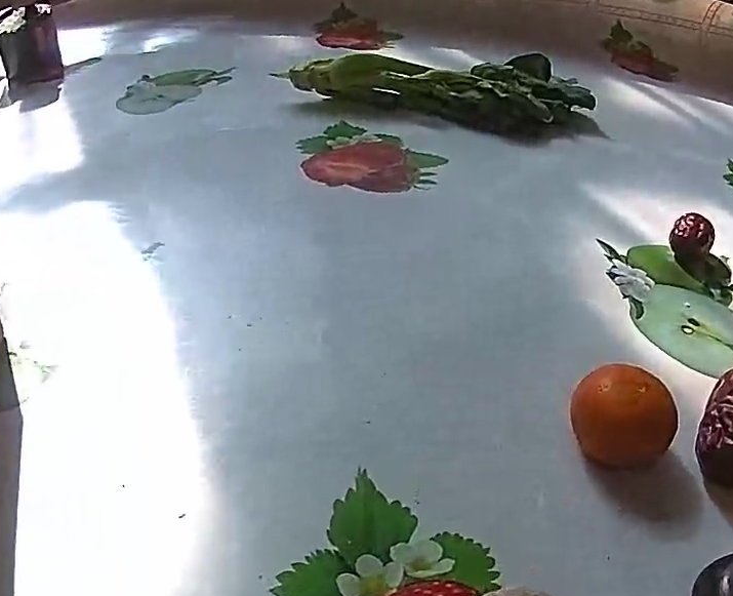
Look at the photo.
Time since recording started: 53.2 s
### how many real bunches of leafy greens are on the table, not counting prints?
There is one bunch of leafy greens.

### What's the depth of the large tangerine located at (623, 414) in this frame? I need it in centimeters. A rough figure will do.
16

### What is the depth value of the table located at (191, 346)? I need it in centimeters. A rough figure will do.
21

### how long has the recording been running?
53.2 s

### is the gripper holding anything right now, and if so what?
Nothing that I can see

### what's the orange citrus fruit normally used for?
Eating or juicing

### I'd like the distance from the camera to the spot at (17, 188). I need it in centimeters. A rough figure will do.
32

